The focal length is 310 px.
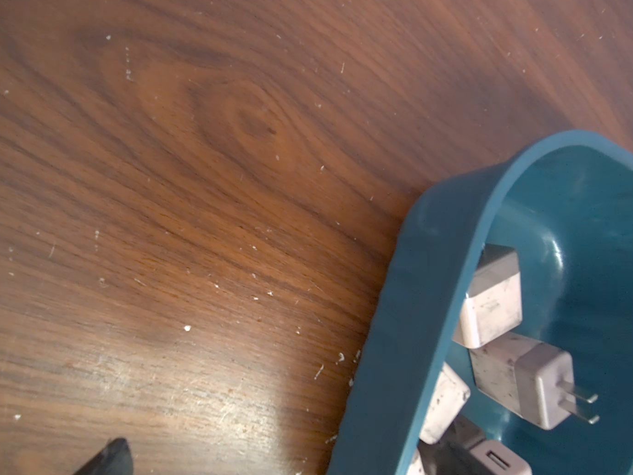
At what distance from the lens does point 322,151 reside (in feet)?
0.536

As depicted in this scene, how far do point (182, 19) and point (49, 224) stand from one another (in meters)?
0.100

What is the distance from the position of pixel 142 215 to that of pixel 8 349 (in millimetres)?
78

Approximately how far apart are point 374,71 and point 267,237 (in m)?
0.098

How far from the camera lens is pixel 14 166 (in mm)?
112

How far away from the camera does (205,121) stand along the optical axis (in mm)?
140

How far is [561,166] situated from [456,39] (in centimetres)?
8.6

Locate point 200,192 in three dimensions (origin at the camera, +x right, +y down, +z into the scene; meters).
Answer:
(-0.056, -0.020, 0.142)

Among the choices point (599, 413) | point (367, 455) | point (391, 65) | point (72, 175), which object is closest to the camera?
point (72, 175)

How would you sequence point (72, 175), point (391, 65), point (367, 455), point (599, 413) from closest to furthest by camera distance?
point (72, 175), point (367, 455), point (391, 65), point (599, 413)

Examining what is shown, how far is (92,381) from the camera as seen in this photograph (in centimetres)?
12.9

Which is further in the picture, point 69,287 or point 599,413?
point 599,413

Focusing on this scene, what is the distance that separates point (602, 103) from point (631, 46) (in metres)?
0.043

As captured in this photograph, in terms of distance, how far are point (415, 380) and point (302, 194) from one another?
0.095 meters

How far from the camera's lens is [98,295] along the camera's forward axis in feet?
0.419

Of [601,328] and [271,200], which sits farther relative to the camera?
[601,328]

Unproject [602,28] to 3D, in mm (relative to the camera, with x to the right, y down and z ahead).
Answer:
(187, -129, 238)

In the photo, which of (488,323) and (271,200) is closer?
(271,200)

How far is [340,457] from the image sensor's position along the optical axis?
0.164m

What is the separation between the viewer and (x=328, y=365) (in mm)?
178

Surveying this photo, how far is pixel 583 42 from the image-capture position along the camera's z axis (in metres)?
0.232

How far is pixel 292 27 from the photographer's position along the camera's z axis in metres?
0.152

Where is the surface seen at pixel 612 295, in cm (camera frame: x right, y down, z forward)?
(17.7, 3.3, 20.9)
